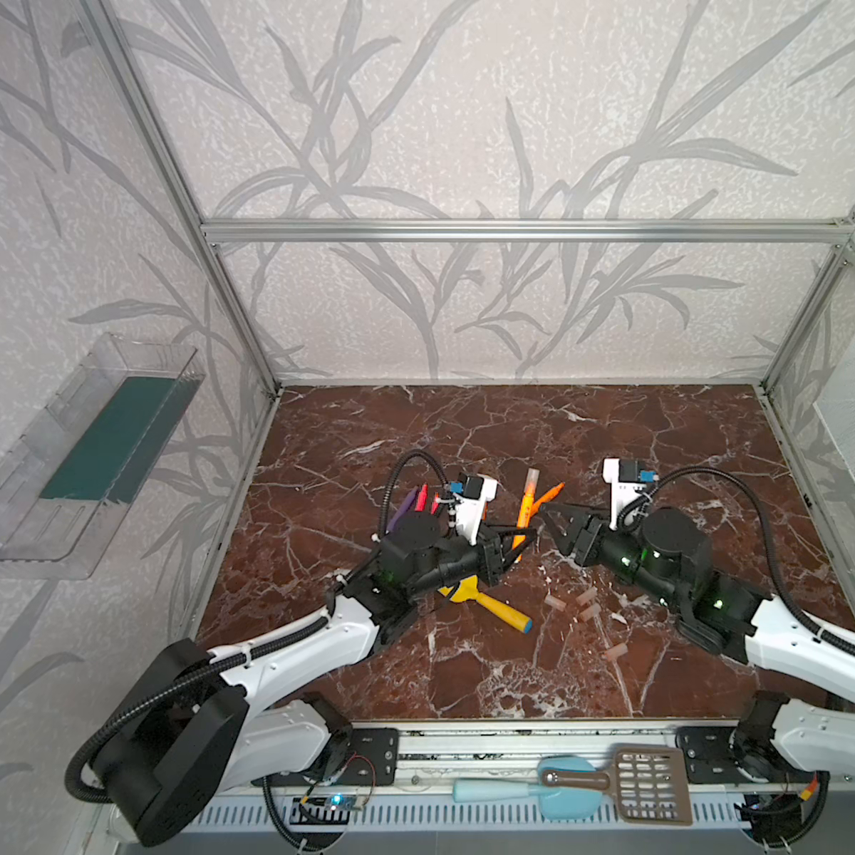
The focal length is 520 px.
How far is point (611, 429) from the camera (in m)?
1.159
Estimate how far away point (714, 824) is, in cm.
71.0
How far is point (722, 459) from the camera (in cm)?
110.5
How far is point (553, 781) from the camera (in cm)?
73.1
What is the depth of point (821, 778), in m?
0.731
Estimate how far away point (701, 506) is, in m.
1.030
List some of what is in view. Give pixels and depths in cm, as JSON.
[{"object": "brown slotted spatula", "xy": [647, 781], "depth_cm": 74.0}, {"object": "aluminium front rail", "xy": [614, 775], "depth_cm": 72.1}, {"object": "small circuit board", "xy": [335, 807], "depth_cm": 71.1}]
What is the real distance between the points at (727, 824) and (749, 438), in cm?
71.4
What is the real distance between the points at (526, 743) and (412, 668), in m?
0.205
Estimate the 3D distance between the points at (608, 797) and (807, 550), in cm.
56.8
